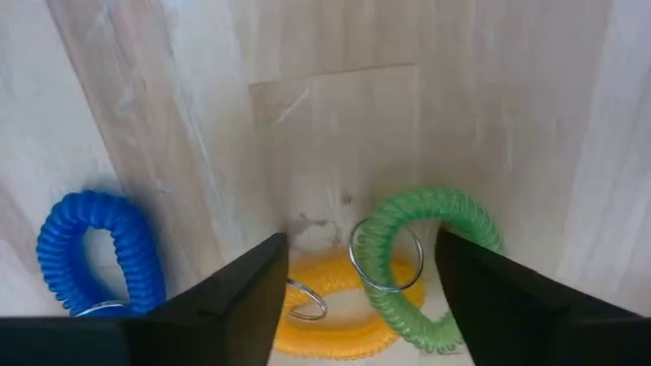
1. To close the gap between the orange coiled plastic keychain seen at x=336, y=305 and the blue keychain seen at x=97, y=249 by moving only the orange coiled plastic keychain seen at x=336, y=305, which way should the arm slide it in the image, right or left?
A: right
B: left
B
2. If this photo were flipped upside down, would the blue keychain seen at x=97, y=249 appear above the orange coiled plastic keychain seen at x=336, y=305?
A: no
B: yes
A
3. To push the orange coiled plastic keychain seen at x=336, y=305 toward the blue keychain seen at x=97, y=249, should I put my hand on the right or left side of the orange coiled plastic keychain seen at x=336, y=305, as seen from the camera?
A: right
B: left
A
